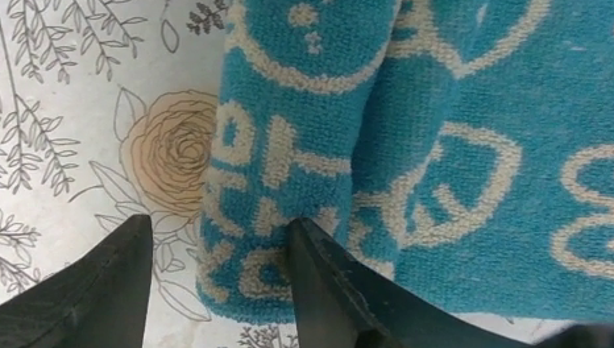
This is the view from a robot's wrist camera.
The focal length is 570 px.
> Distance of the surface at (x=20, y=164) from the lens? Don't use digits.
Seven inches
> In this image, which is closer: the surface at (x=146, y=203) or the surface at (x=349, y=36)?
The surface at (x=349, y=36)
> Say whether the surface at (x=223, y=29) is located less than 3.4 inches from the camera that shot this. (Y/N)
N
> Find the distance between the surface at (x=573, y=66) and the camera. Don't use digits.
Six inches
> Is the surface at (x=240, y=261) at less than 4 inches from the camera? (Y/N)
N
